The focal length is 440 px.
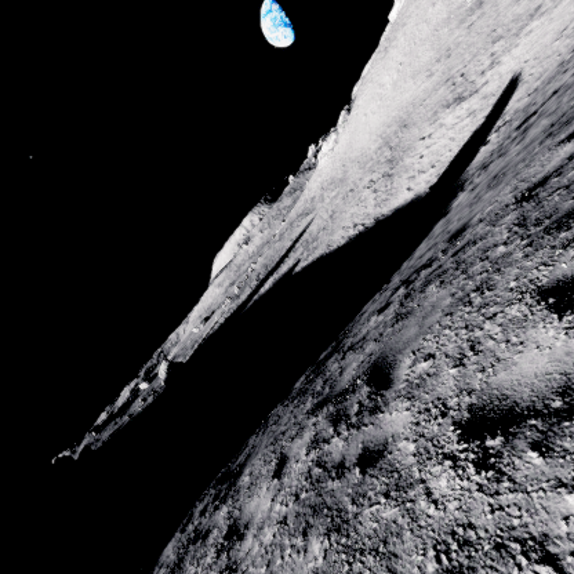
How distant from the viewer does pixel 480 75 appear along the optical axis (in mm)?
37168

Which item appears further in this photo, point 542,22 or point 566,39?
point 542,22

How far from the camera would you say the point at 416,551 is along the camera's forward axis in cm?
234

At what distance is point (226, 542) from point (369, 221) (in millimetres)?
38408

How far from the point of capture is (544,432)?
7.21ft

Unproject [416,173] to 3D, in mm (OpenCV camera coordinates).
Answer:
(10851, -9182, 38280)

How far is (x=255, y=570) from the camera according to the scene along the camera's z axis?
3799mm

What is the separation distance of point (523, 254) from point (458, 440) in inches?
80.2

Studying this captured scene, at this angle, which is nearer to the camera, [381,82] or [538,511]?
[538,511]

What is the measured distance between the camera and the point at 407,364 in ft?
14.5

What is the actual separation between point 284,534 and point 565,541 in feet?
9.20

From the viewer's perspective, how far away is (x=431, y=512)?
2493 millimetres

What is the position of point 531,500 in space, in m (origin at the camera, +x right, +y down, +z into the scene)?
(1.16, 1.01, 1.95)

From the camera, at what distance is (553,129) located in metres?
8.21

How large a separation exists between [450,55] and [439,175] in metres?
26.7

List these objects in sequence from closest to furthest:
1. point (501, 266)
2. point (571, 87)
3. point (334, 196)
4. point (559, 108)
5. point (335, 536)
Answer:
point (335, 536) < point (501, 266) < point (559, 108) < point (571, 87) < point (334, 196)

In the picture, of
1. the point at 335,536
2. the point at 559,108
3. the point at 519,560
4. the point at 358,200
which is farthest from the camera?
the point at 358,200

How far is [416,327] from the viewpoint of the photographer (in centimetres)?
520

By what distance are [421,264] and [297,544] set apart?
698 centimetres

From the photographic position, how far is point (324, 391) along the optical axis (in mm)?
7067

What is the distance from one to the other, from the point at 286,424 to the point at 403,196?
32.5 metres

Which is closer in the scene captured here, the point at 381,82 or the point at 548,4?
the point at 548,4

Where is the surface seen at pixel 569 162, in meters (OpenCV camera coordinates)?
(3.24, -1.39, 5.25)
